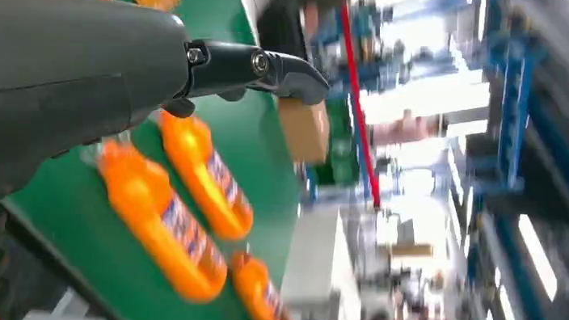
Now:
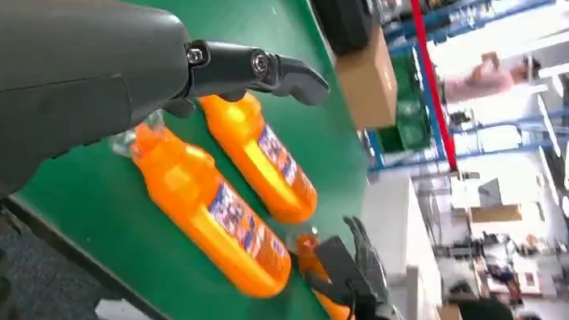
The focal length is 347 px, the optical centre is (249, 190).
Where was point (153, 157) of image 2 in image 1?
[118, 169]
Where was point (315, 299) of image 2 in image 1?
[245, 310]
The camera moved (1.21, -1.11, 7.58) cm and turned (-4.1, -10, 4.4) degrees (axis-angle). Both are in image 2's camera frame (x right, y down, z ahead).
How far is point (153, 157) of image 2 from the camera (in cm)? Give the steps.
Match in image 1: (118, 169)
Lens distortion: small
Corrected for the turn = (118, 169) rotated by (4.1, 10, -4.4) degrees = (181, 153)
Parallax in x = 181 - 153 = 28 px
Pixels from centre = 181 - 249 = -68 px
Depth = (focal length * move right - pixels from centre * move ahead) / parallax = (347 * 1.21 - (-68) * 7.58) / 28 = (419.87 - (-515.44)) / 28 = 935.31 / 28 = 33.4 cm
